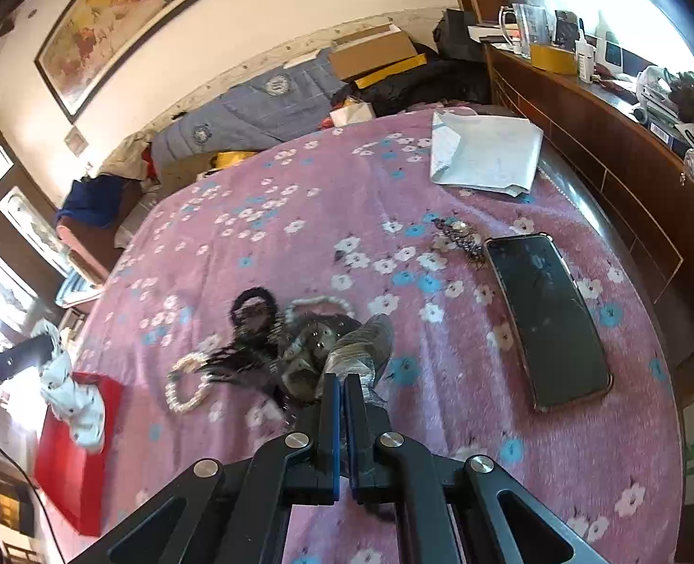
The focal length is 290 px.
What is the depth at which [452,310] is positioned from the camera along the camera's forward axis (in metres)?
0.227

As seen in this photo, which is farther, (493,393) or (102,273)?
(102,273)

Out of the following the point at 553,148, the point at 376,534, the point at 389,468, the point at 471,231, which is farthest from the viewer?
the point at 553,148

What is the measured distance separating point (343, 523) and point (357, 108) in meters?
1.135

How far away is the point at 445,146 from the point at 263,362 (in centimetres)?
35.0

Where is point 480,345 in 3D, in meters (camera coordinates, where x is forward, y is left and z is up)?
(0.202, -0.102, -0.046)

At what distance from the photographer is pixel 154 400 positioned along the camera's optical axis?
0.861 ft

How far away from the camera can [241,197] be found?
48.3cm

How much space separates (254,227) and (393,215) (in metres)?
0.201

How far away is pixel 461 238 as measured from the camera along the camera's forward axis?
0.264 metres

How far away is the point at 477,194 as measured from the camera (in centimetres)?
30.1

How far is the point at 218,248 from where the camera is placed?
0.401 m

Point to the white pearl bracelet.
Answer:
(184, 382)

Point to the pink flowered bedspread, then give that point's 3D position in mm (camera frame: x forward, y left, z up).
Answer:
[293,215], at (385, 72, 91)

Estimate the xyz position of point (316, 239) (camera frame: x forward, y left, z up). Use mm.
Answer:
(337, 35, 50)

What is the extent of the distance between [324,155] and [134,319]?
16.49 inches

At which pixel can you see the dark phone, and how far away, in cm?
(550, 320), 18.5 cm

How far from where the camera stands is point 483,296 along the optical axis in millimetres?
226

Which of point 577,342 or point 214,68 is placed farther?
point 214,68

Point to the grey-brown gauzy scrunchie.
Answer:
[365, 348]

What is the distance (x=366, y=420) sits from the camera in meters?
0.087
